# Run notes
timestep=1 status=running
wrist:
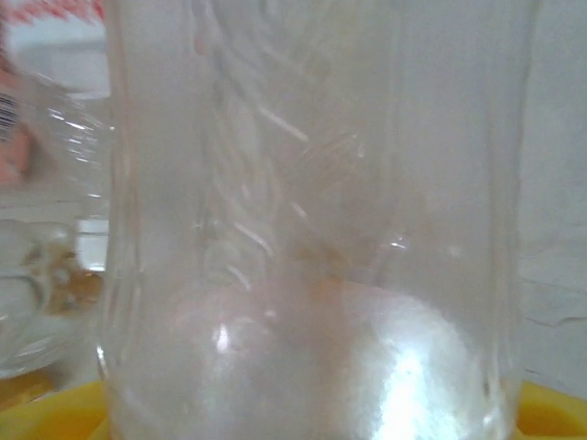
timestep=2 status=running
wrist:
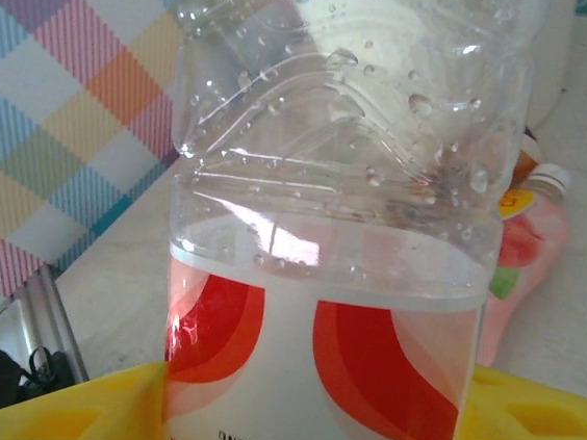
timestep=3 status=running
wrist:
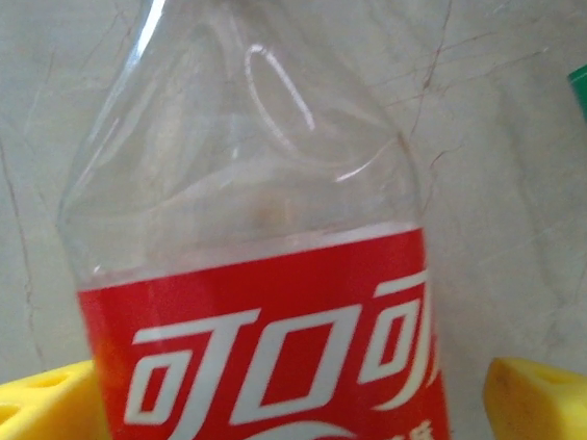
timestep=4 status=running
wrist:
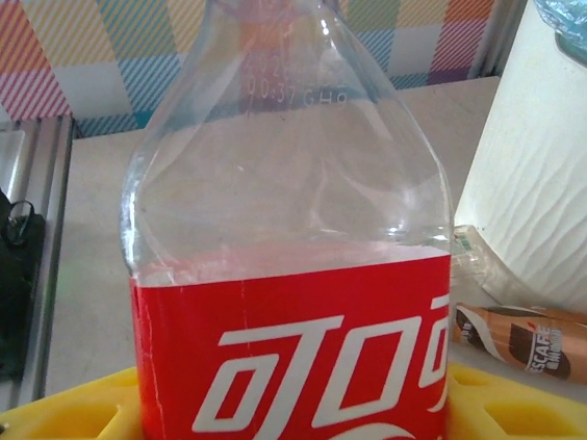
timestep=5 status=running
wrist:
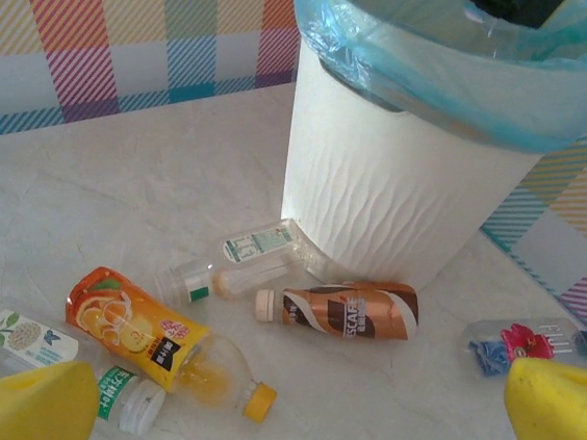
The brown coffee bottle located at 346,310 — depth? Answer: 0.40 m
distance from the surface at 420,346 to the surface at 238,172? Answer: 0.33 m
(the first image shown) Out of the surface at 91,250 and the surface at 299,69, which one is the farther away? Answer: the surface at 299,69
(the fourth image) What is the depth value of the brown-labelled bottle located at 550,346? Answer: 0.33 m
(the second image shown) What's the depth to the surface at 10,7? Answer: 0.53 m
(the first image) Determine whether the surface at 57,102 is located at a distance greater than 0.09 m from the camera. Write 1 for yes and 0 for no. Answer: 1
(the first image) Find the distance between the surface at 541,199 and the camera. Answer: 0.16 m
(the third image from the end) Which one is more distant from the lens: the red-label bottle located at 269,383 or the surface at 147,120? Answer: the surface at 147,120
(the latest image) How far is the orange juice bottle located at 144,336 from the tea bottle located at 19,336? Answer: 0.10 m
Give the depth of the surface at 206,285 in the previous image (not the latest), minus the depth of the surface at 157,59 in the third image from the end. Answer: -0.06 m
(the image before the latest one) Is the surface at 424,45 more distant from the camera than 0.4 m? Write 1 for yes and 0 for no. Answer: 1
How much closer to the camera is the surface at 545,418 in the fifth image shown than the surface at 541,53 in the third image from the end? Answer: 0.03 m
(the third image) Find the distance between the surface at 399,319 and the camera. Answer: 0.06 m
